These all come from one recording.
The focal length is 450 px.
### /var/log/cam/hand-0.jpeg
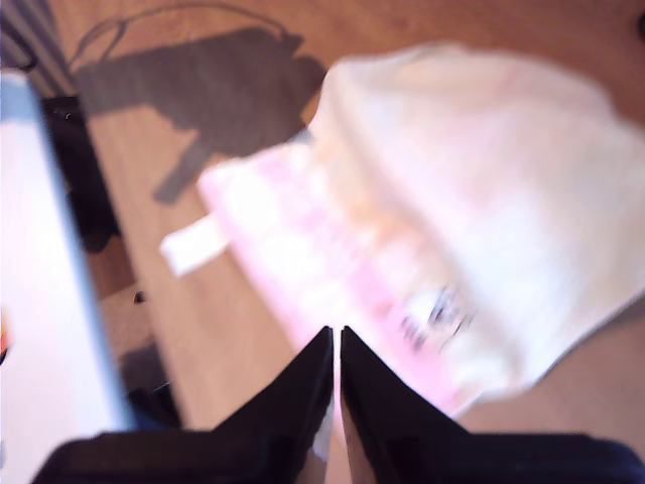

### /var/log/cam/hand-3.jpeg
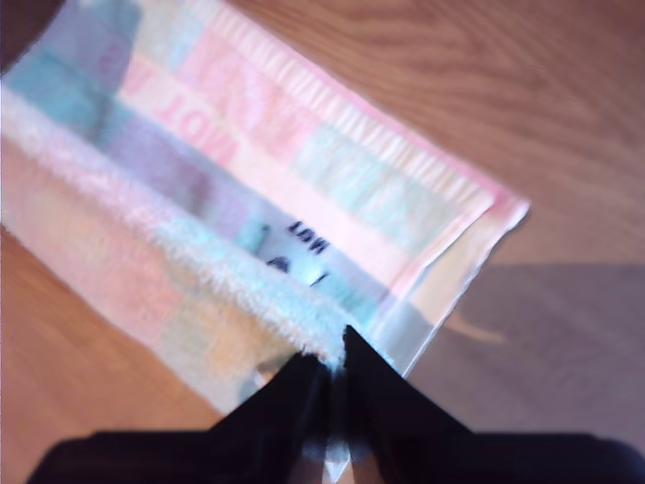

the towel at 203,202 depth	8.2 in
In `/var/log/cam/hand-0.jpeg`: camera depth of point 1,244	12.4 in
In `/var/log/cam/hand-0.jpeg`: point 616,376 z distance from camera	9.2 in
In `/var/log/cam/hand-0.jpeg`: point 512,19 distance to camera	15.2 in
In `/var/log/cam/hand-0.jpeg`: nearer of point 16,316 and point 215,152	Point 16,316
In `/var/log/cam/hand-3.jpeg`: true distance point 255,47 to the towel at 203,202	3.1 in
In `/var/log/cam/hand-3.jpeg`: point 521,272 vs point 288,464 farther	Point 521,272
